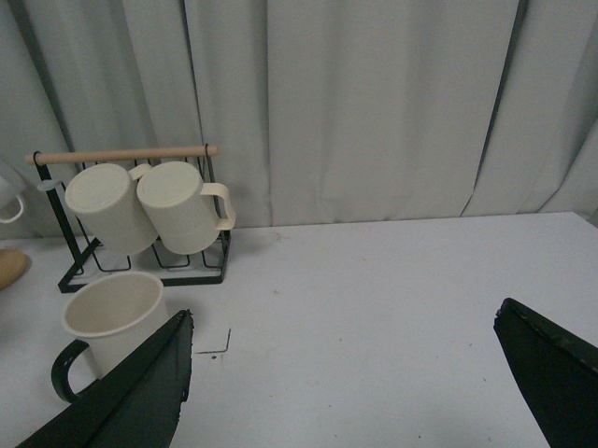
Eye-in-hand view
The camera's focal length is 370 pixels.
Q1. distance gripper fingertips→the cup at x=173, y=193?
A1. Around 360 mm, I'd say.

